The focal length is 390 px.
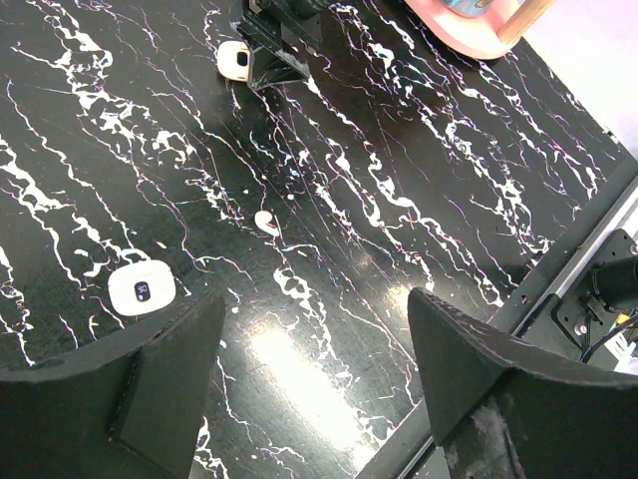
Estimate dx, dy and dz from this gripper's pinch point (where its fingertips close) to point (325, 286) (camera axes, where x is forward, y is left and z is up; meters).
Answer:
(0.263, -0.007, -0.027)

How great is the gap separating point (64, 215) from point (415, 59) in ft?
1.563

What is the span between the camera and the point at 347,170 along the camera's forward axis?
0.461 metres

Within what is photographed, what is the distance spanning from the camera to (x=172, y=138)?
0.410 meters

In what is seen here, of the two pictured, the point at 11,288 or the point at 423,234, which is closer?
the point at 11,288

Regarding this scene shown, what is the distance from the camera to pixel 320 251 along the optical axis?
1.385 feet

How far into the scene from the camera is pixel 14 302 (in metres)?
0.328

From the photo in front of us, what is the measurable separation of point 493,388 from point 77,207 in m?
0.395

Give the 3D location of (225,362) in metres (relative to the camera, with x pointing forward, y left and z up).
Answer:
(0.363, 0.089, -0.112)

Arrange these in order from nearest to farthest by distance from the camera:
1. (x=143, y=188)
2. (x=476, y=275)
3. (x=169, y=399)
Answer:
(x=169, y=399), (x=143, y=188), (x=476, y=275)

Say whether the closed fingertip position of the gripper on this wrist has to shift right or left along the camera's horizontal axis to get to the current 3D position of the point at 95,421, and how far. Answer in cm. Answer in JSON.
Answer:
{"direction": "left", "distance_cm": 3.6}

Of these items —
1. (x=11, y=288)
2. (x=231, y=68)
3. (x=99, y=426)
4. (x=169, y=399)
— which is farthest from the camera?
(x=231, y=68)

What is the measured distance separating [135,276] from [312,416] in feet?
0.692

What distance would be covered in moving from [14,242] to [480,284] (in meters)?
0.486

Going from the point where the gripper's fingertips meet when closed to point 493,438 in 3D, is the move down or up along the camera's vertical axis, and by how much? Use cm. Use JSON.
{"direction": "down", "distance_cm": 2.0}

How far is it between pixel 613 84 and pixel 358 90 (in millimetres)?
454

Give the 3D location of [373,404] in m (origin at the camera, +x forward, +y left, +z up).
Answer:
(0.392, -0.054, -0.163)

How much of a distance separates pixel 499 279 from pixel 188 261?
0.366 m

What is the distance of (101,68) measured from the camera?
0.409 m

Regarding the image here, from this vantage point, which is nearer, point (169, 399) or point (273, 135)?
point (169, 399)

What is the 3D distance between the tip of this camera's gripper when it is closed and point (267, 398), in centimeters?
25.5

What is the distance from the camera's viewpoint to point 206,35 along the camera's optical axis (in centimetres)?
45.8

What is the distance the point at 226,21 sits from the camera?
472 millimetres

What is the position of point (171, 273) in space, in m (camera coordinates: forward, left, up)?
(0.371, 0.142, -0.029)

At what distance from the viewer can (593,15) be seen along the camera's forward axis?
59.1cm

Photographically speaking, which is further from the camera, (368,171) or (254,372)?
(368,171)

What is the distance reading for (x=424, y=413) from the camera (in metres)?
0.407
